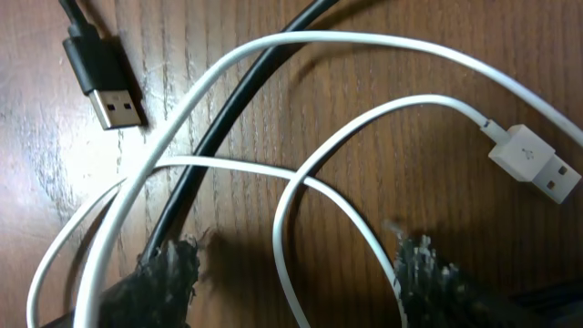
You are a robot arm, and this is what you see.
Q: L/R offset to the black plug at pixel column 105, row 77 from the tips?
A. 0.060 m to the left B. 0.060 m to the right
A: A
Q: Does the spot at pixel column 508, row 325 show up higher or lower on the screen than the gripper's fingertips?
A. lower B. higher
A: A
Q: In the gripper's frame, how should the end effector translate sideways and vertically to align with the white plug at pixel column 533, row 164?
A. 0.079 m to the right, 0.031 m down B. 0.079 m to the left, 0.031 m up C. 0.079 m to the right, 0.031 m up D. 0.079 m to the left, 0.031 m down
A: C
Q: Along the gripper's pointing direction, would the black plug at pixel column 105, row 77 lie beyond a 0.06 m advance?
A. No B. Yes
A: A
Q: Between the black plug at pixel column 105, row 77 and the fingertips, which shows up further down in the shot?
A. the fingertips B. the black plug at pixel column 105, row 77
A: A
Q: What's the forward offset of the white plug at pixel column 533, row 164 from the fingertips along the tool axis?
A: 0.014 m
